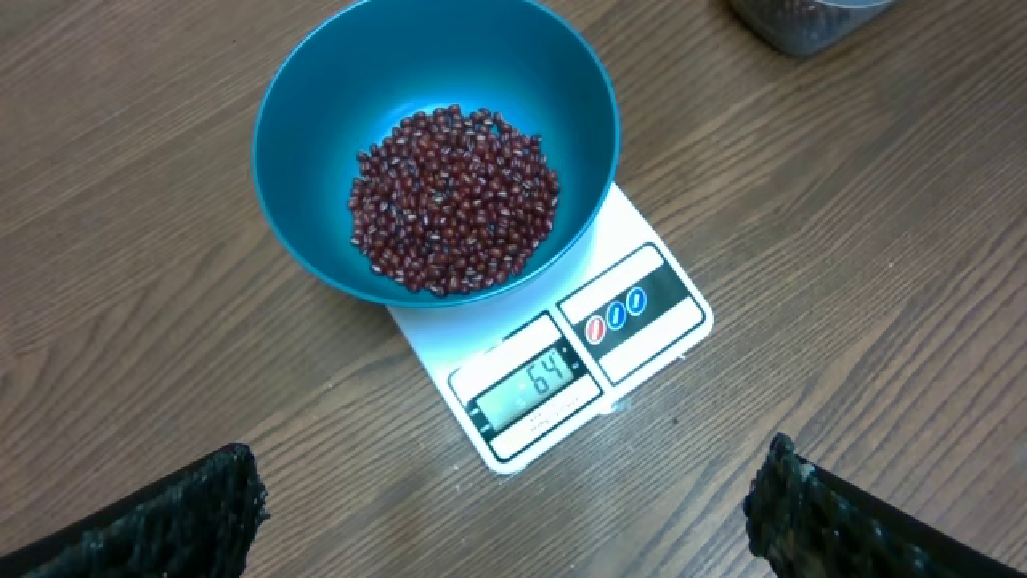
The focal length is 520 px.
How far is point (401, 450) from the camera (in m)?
0.294
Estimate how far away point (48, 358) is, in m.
0.317
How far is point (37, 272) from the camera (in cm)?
33.4
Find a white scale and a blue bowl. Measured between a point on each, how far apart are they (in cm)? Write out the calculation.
White scale: at (539, 352), depth ≈ 29.0 cm
Blue bowl: at (405, 56), depth ≈ 28.7 cm
Gap across the image ≈ 18.0 cm
Depth gap = 29.0 - 28.7 = 0.3 cm
Straight-line distance = √(gap across the image² + depth gap²) = √(18.0² + 0.3²) = 18.0 cm
